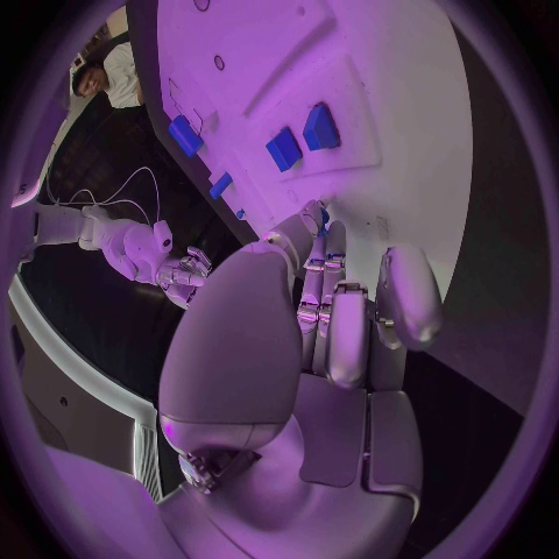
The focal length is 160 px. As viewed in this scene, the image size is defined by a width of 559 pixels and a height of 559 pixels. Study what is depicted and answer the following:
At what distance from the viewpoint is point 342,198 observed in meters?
0.124

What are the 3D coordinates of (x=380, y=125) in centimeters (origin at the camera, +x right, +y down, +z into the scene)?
(5.4, -6.8, 6.0)

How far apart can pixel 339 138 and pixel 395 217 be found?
6.1 centimetres

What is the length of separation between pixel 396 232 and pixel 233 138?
0.630 ft

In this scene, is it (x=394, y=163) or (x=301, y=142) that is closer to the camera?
(x=394, y=163)

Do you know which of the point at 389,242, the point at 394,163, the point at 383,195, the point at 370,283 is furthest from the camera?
the point at 370,283

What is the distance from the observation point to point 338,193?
4.86 inches

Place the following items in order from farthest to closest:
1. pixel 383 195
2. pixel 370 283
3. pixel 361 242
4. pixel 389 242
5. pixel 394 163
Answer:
pixel 370 283 > pixel 361 242 > pixel 389 242 > pixel 383 195 > pixel 394 163

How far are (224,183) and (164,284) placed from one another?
0.738ft

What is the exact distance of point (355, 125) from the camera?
0.066 m

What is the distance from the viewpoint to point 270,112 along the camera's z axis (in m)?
0.095

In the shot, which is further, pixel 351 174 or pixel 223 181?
pixel 223 181

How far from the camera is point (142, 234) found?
266 millimetres

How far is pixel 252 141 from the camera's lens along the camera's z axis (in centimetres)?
13.9

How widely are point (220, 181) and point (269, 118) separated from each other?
0.141 metres

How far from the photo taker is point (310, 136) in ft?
0.239

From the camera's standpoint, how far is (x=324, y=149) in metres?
0.092

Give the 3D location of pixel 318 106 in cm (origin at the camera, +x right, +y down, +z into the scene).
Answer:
(2.1, -8.0, 6.8)

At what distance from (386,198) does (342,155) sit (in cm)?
3.9

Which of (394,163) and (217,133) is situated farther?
(217,133)

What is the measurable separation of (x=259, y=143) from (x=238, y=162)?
72 millimetres

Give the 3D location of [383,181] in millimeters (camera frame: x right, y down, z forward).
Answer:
(68, -53, 84)

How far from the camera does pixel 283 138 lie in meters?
0.096
